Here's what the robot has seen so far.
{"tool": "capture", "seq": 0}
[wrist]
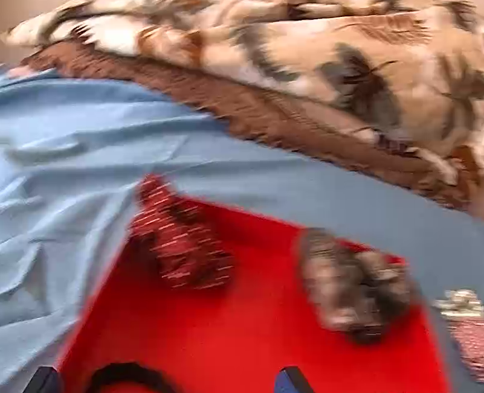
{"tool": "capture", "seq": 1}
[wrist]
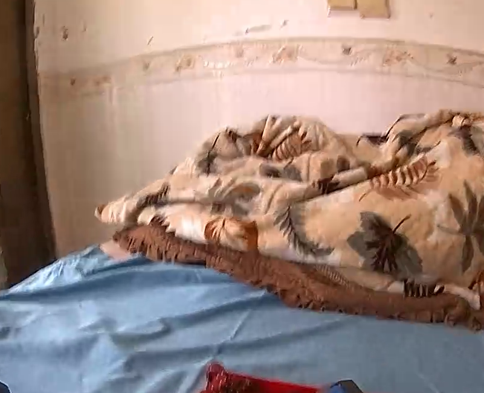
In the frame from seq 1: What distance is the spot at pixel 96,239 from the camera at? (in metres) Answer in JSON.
{"estimate_m": 1.226}
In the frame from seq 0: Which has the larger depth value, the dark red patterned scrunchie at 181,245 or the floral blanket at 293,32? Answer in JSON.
{"estimate": "floral blanket"}
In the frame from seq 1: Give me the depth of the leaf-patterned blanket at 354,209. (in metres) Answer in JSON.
{"estimate_m": 0.666}
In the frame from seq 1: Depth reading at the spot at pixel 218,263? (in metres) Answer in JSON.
{"estimate_m": 0.765}
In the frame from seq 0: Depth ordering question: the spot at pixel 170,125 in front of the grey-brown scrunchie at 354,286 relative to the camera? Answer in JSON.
{"estimate": false}
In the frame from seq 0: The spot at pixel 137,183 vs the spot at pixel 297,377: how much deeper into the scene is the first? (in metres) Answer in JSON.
{"estimate_m": 0.270}
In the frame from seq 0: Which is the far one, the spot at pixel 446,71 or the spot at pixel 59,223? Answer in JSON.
{"estimate": "spot at pixel 446,71"}
